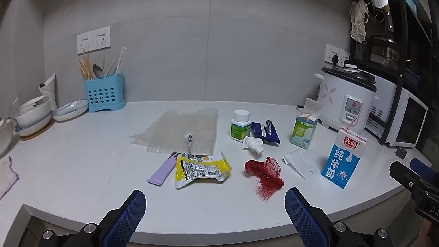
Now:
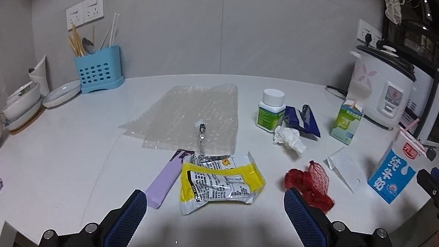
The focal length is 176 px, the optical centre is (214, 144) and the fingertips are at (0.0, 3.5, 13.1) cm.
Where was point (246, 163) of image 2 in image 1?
[220, 159]
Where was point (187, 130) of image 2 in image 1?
[179, 140]
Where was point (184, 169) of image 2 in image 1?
[178, 160]
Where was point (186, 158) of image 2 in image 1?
[179, 155]
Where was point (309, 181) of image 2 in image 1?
[264, 169]
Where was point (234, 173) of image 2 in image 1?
[211, 164]
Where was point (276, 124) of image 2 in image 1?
[244, 135]
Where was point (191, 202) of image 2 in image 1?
[182, 181]
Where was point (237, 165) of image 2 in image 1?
[213, 160]
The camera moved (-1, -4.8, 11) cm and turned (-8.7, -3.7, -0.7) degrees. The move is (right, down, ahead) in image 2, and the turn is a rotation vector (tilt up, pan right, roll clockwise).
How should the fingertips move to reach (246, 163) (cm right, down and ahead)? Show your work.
Same point in image 1: (220, 159)
Lens distortion: small
With the camera's turn undone = (220, 159) rotated by (8.7, 3.7, 0.7) degrees = (231, 132)
Shift in y = 132 - 163 = -31 px
Pixels from centre = 132 - 144 = -12 px
Depth = (focal length * move down - pixels from centre * move ahead) / shift = (176 * (-4.8) - (-12) * 11) / (-31) = (-844.8 - (-132)) / (-31) = -712.8 / (-31) = 23.0 cm
Right of the camera = (x - centre x) * depth / focal length = (246 - 214) * 23.0 / 176 = 4.2 cm
Down from the camera = (y - centre y) * depth / focal length = (163 - 144) * 23.0 / 176 = 2.5 cm
From the fingertips = (right, down, depth) - fingertips = (4.2, 2.5, 23.0) - (0.0, 3.5, 13.1) = (4.2, -1.0, 9.9) cm
If I closed now, would that point be between the fingertips? no
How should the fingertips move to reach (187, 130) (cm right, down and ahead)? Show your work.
Same point in image 1: (179, 140)
Lens distortion: small
With the camera's turn undone = (179, 140) rotated by (8.7, 3.7, 0.7) degrees = (190, 113)
Shift in y = 113 - 130 = -17 px
Pixels from centre = 113 - 144 = -31 px
Depth = (focal length * move down - pixels from centre * move ahead) / shift = (176 * (-4.8) - (-31) * 11) / (-17) = (-844.8 - (-341)) / (-17) = -503.8 / (-17) = 29.6 cm
Right of the camera ≈ -4.7 cm
Down from the camera ≈ -2.4 cm
From the fingertips = (right, down, depth) - fingertips = (-4.7, -2.4, 29.6) - (0.0, 3.5, 13.1) = (-4.7, -5.9, 16.5) cm
If I closed now, would that point be between the fingertips? no
